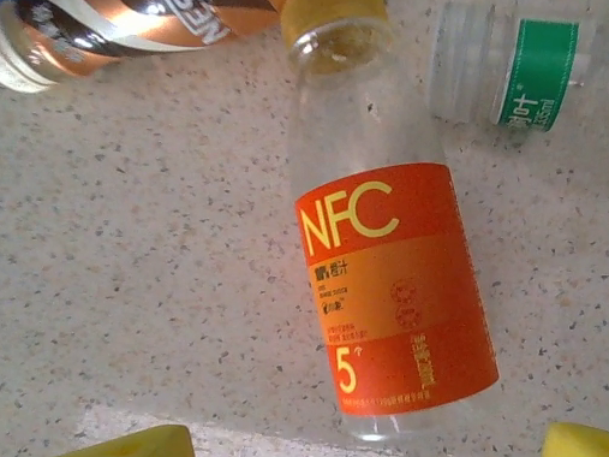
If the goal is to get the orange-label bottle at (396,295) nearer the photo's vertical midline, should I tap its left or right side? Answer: right
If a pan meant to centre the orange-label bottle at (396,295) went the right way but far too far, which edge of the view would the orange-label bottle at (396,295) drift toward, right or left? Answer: left
